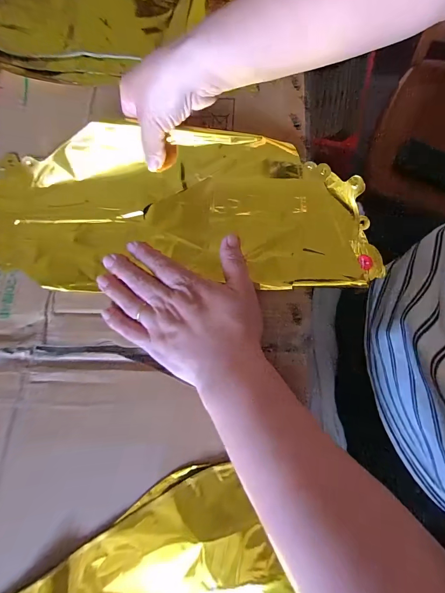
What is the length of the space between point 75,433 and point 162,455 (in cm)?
7.6

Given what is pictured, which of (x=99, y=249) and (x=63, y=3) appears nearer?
(x=99, y=249)

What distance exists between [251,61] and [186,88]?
5.6 cm

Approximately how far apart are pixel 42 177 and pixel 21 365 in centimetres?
17.9

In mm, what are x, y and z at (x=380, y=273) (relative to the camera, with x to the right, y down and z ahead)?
(152, -25, 277)

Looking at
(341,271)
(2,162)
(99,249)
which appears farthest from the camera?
(2,162)

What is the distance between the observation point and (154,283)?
0.965 feet

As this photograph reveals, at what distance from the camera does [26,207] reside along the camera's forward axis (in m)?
0.345

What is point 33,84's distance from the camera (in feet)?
1.140

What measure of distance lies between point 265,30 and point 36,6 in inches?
14.56

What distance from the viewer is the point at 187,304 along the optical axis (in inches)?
10.77

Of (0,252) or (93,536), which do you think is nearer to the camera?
(93,536)

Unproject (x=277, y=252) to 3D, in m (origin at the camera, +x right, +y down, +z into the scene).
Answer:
(0.055, -0.046, 0.287)

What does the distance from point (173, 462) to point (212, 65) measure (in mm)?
315

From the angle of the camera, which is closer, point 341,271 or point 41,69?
point 341,271

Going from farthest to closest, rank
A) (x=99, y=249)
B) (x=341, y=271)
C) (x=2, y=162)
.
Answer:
1. (x=2, y=162)
2. (x=99, y=249)
3. (x=341, y=271)

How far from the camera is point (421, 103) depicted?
1.498ft

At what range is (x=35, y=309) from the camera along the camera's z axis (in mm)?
339

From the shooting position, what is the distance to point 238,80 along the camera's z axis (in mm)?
225

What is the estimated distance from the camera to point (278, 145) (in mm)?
288

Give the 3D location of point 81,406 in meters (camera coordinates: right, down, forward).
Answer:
(-0.111, 0.083, 0.317)

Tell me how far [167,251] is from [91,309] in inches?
3.41

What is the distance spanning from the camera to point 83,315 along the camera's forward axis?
328 millimetres
